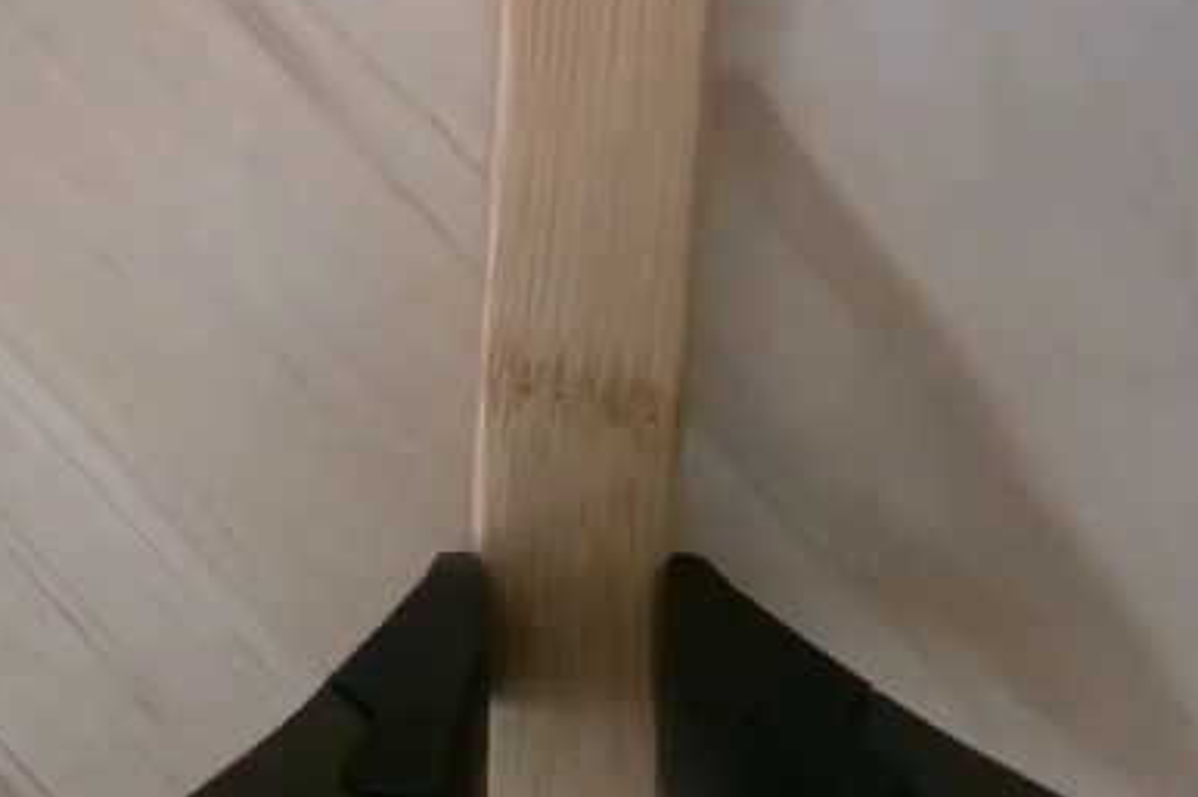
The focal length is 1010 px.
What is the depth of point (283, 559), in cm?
10.4
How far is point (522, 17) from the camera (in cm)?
9.8
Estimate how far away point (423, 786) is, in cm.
6.3
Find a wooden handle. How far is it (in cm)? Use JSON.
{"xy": [581, 348], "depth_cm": 9.9}
